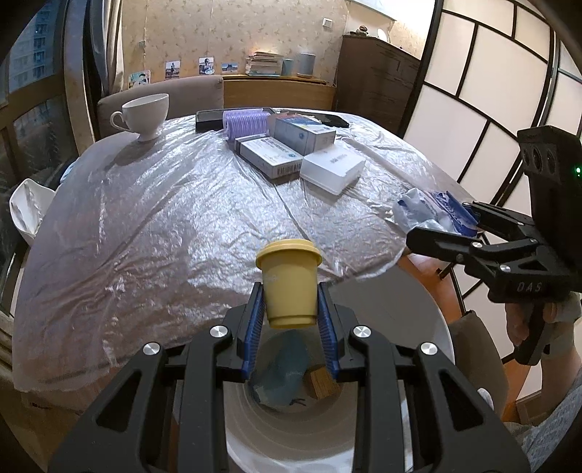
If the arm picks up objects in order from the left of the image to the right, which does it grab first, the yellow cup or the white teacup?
The white teacup

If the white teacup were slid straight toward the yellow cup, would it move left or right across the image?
Right

